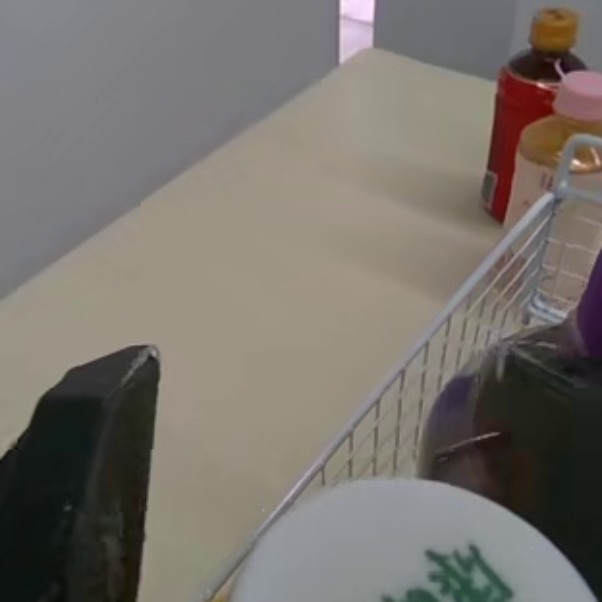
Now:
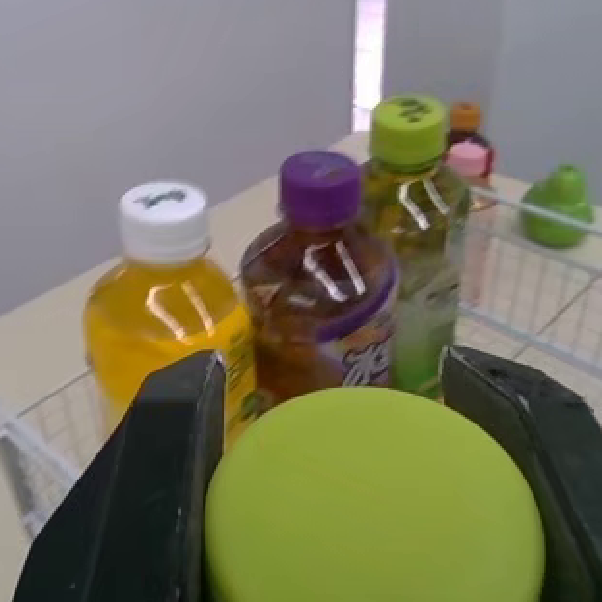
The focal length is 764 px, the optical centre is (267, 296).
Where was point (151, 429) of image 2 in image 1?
on the gripper
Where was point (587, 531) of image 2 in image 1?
on the gripper
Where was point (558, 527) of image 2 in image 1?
on the gripper
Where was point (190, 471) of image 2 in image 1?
on the gripper
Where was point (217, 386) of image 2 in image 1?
on the gripper
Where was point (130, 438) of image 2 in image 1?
on the gripper
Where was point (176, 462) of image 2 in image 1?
on the gripper
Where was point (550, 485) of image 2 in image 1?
on the gripper
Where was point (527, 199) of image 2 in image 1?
out of view
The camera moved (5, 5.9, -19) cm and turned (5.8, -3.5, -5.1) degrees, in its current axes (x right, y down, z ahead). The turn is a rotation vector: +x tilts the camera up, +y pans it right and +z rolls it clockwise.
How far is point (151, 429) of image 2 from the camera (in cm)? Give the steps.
Same point in image 1: it moves with the camera, so can't triangulate
Depth ≈ 7.4 cm
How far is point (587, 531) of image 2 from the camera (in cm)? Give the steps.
Same point in image 1: it moves with the camera, so can't triangulate
Depth ≈ 6.2 cm
